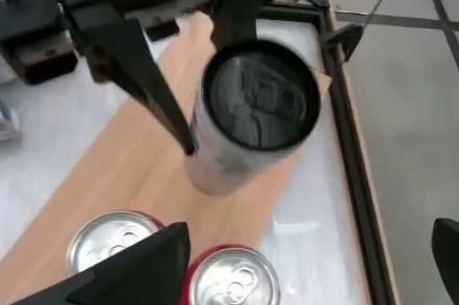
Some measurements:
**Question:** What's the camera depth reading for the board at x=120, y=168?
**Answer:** About 340mm from the camera.

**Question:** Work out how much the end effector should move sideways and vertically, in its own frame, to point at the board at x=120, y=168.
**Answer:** The gripper should go 167mm to the left and 48mm down.

